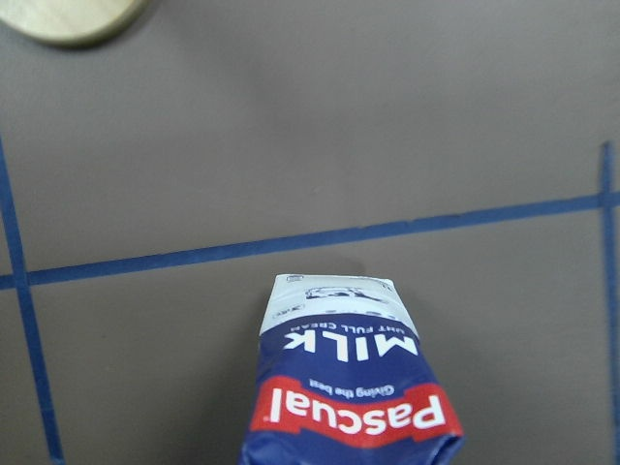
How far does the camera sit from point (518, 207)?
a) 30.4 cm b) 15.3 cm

a)

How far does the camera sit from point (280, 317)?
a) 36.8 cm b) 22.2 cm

b)

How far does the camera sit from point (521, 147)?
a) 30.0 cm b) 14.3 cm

a)

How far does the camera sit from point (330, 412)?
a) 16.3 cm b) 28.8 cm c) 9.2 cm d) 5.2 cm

a)

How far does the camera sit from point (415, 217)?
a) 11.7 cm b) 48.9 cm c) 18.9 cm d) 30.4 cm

d)

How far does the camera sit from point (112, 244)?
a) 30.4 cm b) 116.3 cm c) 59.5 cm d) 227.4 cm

a)

